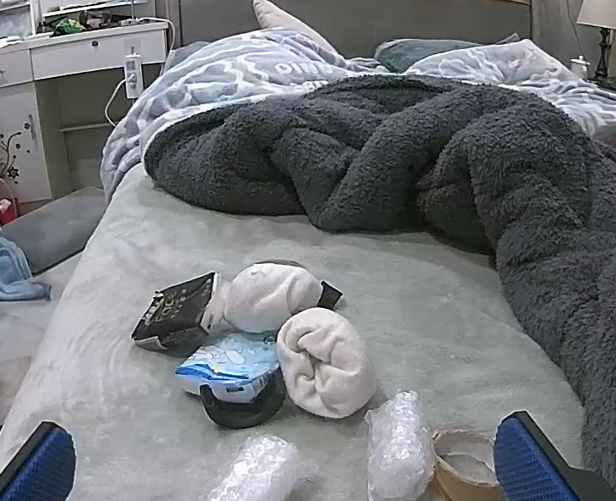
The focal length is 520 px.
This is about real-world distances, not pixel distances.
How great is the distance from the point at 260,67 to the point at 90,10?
0.99 m

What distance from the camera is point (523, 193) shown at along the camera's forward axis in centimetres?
42.0

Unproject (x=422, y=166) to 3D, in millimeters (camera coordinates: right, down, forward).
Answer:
(119, -88, 527)

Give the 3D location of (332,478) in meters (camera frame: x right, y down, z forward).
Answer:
(0.015, 0.124, 0.264)

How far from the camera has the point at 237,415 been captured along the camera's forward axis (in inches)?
11.84

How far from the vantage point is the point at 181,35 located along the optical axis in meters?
1.72

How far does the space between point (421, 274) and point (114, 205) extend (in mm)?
472

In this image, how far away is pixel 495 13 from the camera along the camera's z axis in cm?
192.7

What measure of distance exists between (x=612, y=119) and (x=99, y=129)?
69.47 inches

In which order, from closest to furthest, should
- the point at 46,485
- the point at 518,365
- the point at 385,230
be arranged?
the point at 46,485 < the point at 518,365 < the point at 385,230

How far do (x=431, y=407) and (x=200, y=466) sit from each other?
0.487ft

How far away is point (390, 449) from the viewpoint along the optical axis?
244 mm

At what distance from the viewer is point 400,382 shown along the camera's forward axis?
1.115 feet

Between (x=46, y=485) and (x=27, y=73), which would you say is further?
(x=27, y=73)

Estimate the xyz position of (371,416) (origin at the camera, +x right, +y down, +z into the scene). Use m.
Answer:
(0.038, 0.096, 0.288)

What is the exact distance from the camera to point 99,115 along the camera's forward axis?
1874 millimetres

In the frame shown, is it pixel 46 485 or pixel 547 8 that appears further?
pixel 547 8

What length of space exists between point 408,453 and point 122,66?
5.591ft

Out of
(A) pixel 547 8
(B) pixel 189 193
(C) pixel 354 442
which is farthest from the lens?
(A) pixel 547 8

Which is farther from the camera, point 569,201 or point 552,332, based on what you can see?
point 569,201

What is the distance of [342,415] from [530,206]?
24.5 centimetres

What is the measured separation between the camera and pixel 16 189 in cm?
170.1

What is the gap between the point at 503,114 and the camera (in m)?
0.45
